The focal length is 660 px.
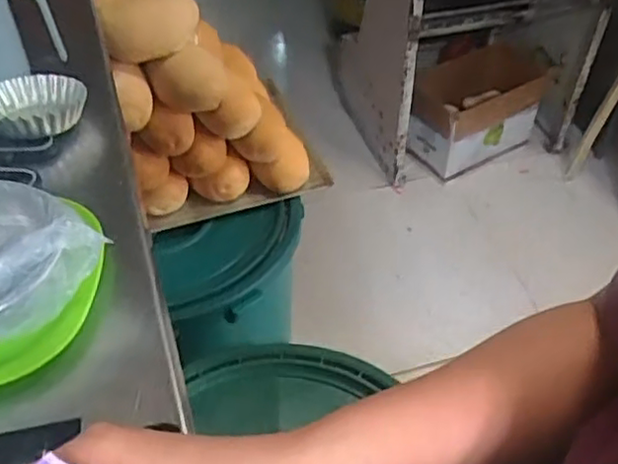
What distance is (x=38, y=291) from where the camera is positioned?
45.3 centimetres

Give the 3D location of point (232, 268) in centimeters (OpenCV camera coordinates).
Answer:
(-12.3, 6.3, 107.6)

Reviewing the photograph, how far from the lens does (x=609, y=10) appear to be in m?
1.56

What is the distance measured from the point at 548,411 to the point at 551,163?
1.60 m

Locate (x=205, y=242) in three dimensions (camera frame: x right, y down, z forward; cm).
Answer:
(-16.3, 2.2, 105.9)

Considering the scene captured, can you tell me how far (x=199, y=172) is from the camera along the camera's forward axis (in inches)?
39.39

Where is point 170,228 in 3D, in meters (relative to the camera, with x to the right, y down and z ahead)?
(-0.211, 0.000, 1.025)

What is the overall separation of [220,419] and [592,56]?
1.34 meters

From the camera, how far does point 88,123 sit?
67.6 centimetres

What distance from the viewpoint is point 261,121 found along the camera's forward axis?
38.56 inches

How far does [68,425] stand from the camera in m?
0.43

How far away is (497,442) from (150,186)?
795 mm

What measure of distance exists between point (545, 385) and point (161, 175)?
0.78 m

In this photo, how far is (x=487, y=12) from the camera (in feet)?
5.56

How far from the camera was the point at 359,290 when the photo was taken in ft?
5.99

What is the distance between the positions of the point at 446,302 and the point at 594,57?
74.8 centimetres

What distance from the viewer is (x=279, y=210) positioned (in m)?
1.08

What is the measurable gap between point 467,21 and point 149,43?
941 millimetres
